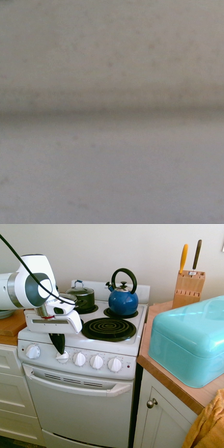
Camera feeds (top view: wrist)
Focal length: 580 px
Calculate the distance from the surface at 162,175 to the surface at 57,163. 1.8 centimetres or so.
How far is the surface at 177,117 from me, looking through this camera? 10.3 centimetres or so.
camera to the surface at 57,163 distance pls Depth: 9.8 centimetres.
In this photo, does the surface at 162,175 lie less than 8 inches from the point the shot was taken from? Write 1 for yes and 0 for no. 1
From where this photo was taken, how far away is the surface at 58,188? 9.9 centimetres.
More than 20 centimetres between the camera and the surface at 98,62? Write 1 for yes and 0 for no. 0
